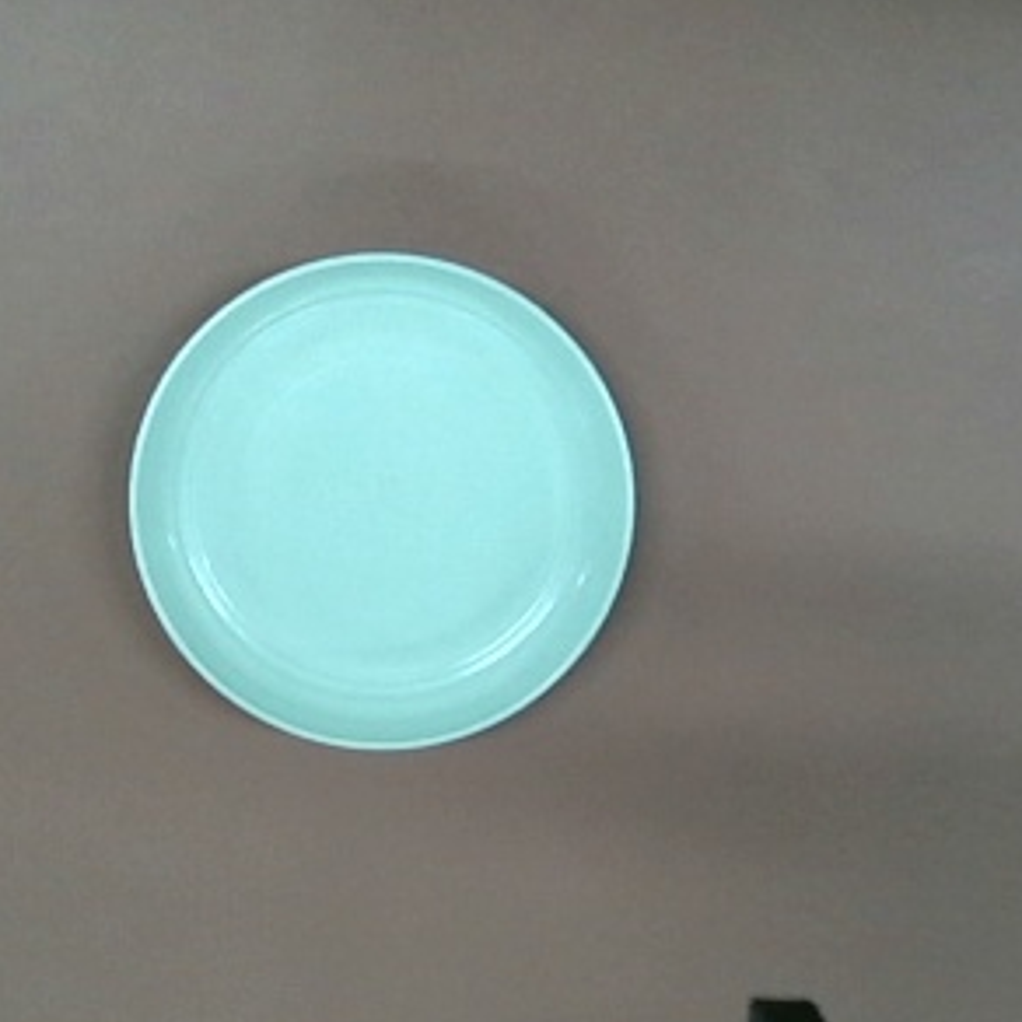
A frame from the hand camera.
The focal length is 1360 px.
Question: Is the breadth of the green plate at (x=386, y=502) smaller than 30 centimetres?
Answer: yes

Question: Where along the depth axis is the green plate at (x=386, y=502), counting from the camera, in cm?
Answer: Close to 55.5 centimetres.

